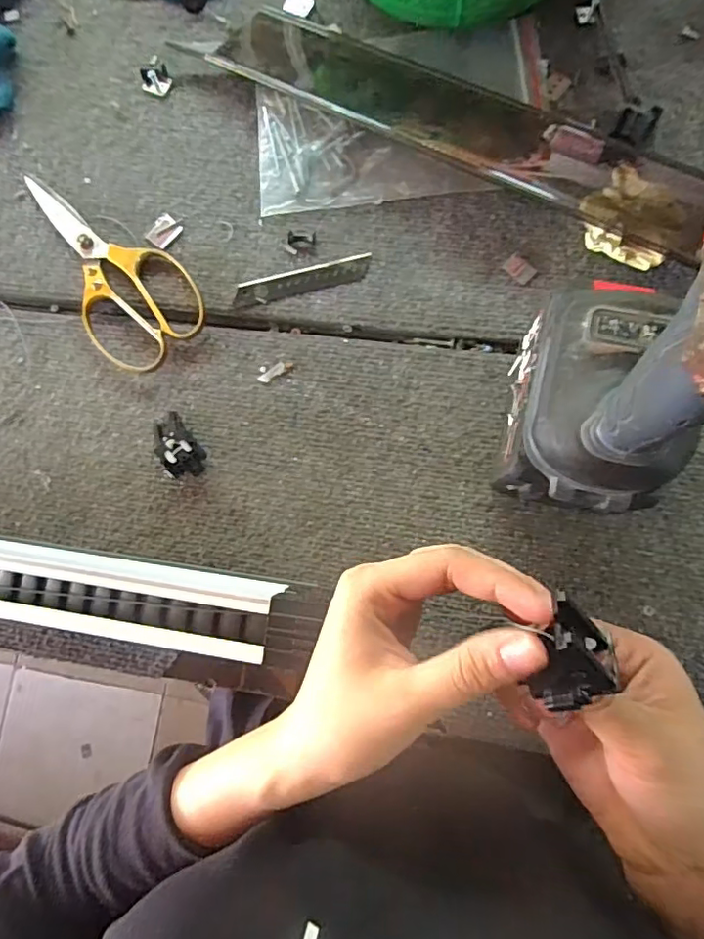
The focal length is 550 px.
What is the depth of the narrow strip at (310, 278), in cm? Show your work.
Edges: (233, 299), (370, 264)
Actual size across the line of sight ~ 10.4 cm
Apparent size = sqrt((370 - 233)**2 + (299 - 264)**2) = 141 px
Distance from the camera = focal length * actual size / apparent size = 550 * 10.4 / 141 = 40.6 cm
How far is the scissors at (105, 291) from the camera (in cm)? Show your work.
Edges: (23, 177), (167, 348)
Actual size across the line of sight ~ 17.0 cm
Apparent size = sqrt((167 - 23)**2 + (348 - 177)**2) = 224 px
Distance from the camera = focal length * actual size / apparent size = 550 * 17.0 / 224 = 41.7 cm
